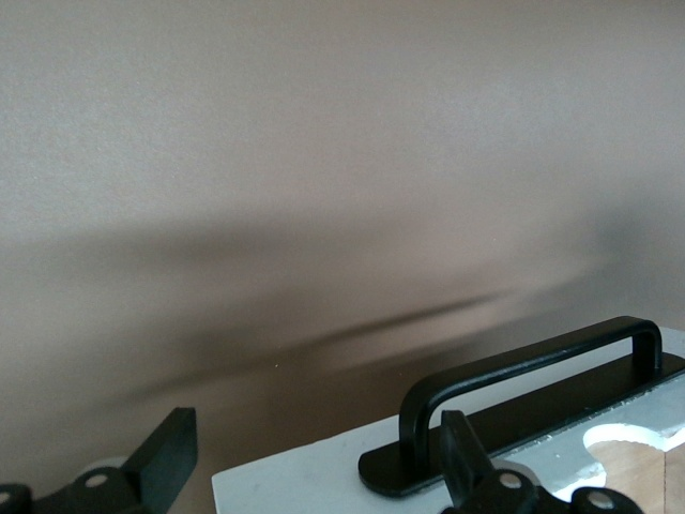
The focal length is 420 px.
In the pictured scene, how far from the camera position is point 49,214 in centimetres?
21.8

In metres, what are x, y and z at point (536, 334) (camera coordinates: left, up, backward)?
(-0.188, -0.072, -0.407)

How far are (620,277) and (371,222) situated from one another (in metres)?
0.320

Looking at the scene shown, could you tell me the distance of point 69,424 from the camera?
0.786ft

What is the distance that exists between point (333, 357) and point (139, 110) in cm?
20.5

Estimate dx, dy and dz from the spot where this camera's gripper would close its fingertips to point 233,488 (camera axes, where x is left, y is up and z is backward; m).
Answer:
(0.040, -0.041, -0.022)

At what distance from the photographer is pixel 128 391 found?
25.3 centimetres

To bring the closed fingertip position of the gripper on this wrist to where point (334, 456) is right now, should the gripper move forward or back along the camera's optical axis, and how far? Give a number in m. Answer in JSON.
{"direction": "forward", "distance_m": 0.035}

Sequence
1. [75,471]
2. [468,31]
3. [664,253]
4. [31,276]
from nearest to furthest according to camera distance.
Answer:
[31,276] < [75,471] < [468,31] < [664,253]

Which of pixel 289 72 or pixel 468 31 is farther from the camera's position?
pixel 468 31

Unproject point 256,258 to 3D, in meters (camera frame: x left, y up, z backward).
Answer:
(0.059, 0.002, -0.274)

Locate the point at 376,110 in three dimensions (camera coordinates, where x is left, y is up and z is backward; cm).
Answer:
(-2.2, 10.7, -29.4)

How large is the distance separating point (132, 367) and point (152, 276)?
5.8 cm

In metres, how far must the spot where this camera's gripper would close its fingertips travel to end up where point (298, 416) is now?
0.154

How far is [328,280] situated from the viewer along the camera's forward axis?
299mm

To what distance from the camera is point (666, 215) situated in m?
0.469

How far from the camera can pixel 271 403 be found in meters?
0.296

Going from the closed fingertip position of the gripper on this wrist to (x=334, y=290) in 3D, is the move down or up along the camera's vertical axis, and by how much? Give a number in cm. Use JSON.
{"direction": "up", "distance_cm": 4.1}

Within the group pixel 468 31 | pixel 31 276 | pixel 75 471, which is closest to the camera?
pixel 31 276

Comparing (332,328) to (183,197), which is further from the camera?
(332,328)

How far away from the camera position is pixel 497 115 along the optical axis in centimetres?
34.1

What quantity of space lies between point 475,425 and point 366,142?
7.71 inches

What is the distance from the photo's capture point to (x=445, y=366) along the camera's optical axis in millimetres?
363

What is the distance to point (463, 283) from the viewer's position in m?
0.355

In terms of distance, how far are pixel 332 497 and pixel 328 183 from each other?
19.1 centimetres

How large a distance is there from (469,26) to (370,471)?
0.314m

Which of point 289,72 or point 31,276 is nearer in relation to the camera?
point 31,276
